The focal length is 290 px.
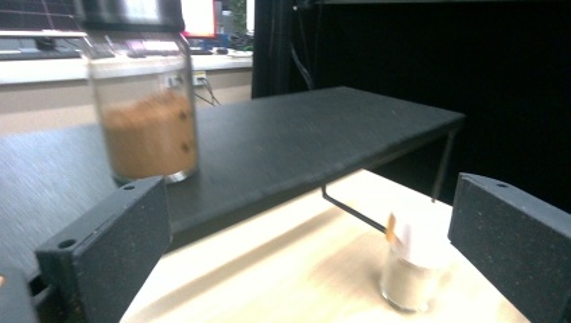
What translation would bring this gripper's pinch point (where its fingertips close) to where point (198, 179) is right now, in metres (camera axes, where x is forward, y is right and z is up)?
(0.095, -0.072, -0.005)

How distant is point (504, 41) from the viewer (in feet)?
2.48

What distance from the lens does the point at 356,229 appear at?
49.4 centimetres

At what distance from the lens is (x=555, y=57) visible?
67.8cm

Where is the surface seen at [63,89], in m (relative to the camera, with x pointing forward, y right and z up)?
(1.269, -0.971, 0.318)

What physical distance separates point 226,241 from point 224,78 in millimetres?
1478

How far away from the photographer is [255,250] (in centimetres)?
43.5

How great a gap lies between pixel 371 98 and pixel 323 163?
258mm

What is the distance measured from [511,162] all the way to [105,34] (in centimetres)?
93.0

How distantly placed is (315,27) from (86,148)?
47.94 inches

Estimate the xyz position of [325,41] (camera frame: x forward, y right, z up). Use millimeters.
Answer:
(1286, 174, 534)

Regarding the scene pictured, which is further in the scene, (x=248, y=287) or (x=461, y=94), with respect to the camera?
(x=461, y=94)

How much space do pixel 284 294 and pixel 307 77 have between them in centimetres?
120.7

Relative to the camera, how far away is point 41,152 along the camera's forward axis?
0.25 m

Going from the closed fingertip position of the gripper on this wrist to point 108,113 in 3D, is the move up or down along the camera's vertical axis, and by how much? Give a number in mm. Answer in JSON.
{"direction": "up", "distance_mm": 38}

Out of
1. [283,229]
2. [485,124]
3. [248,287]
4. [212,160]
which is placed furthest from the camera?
[485,124]

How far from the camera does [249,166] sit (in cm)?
22.9

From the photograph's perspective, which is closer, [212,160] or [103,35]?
[103,35]

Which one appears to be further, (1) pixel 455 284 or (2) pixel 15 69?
(2) pixel 15 69

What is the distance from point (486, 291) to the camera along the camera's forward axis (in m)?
0.39

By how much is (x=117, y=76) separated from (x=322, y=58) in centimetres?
125.7

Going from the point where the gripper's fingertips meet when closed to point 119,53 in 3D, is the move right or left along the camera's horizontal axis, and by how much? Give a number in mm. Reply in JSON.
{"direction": "left", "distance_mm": 107}

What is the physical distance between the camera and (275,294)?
0.37 metres

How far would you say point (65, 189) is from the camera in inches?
7.90

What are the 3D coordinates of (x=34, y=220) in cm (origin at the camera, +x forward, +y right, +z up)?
(17.0, -14.7, -3.4)

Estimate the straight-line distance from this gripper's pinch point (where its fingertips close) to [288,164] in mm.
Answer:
120

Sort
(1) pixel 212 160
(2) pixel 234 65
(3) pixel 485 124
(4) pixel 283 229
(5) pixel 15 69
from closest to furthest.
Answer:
(1) pixel 212 160
(4) pixel 283 229
(3) pixel 485 124
(5) pixel 15 69
(2) pixel 234 65
